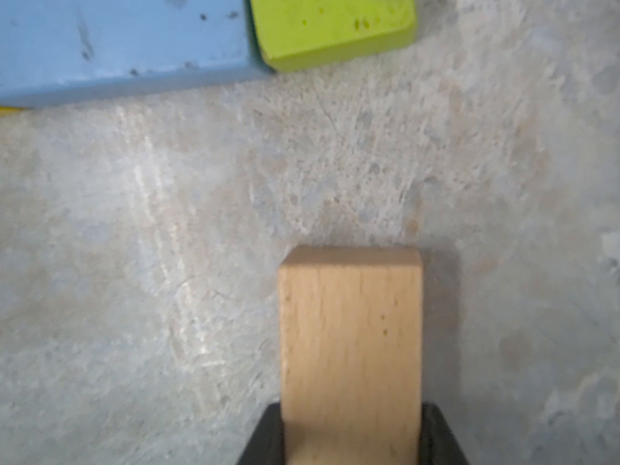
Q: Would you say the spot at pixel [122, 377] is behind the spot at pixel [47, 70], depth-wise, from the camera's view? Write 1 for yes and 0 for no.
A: 1
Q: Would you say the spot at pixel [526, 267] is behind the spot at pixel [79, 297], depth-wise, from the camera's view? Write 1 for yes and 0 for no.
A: 0
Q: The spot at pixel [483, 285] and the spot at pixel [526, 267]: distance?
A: approximately 1.1 centimeters
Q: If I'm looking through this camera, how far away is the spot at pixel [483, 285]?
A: approximately 9.2 centimeters
